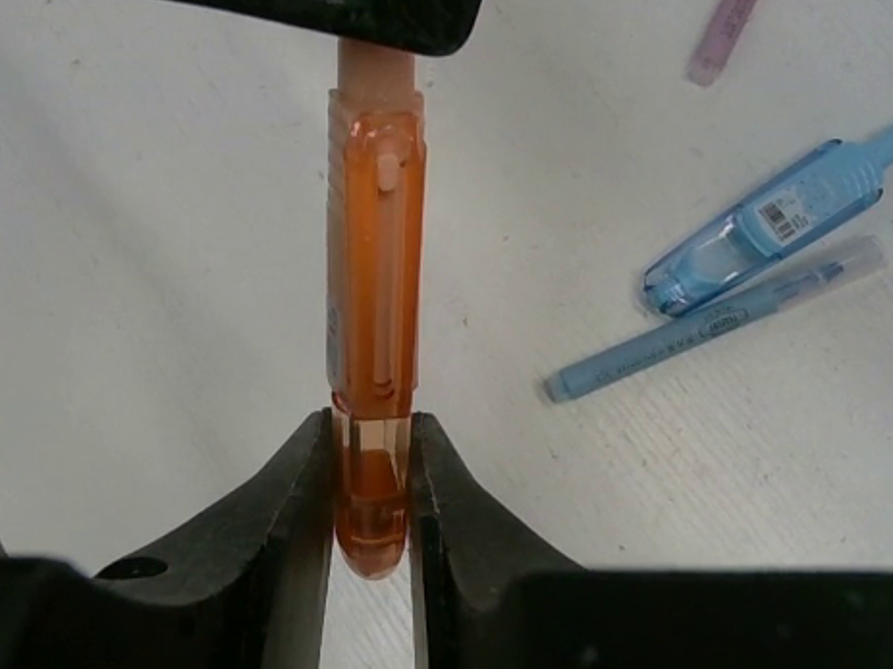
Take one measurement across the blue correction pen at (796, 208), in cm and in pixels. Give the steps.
Actual size ≈ 2.5 cm
Opposite edges: (776, 177), (817, 240)
Size in the image = √((817 − 776)² + (240 − 177)²) = 75 px
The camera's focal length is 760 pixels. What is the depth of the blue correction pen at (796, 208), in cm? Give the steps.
Depth = focal length × actual size ÷ size in the image = 760 × 2.5 ÷ 75 = 25.3 cm
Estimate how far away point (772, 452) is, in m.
0.256
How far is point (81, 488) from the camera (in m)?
0.298
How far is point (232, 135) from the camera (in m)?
0.307
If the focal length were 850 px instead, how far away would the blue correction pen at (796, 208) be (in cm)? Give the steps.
Depth = focal length × actual size ÷ size in the image = 850 × 2.5 ÷ 75 = 28.3 cm
